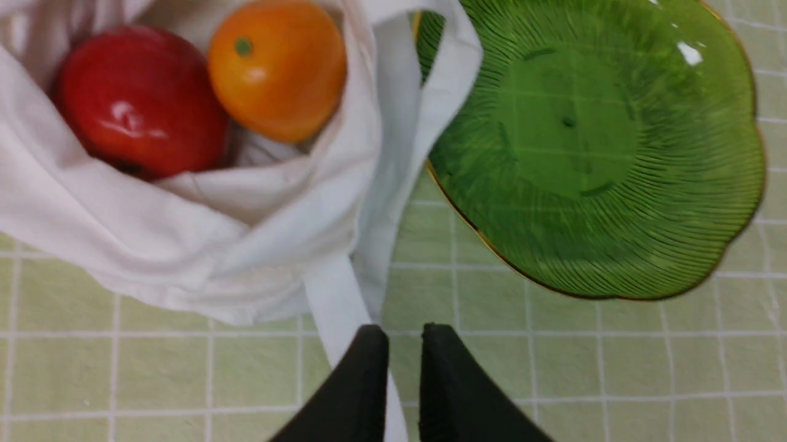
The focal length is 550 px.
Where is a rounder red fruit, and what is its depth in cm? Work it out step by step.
Position in the image: (143, 112)
Edge pixels: (110, 30), (167, 177)
Size in pixels = √((167 - 110)² + (177 - 30)²) = 158 px
True size ≈ 7.1 cm
Distance = focal length × true size / size in pixels = 550 × 7.1 / 158 = 24.7 cm
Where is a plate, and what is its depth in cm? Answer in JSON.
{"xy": [597, 158], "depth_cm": 38.3}
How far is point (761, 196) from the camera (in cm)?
36.7
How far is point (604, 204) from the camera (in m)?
0.376
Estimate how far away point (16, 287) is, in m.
0.287
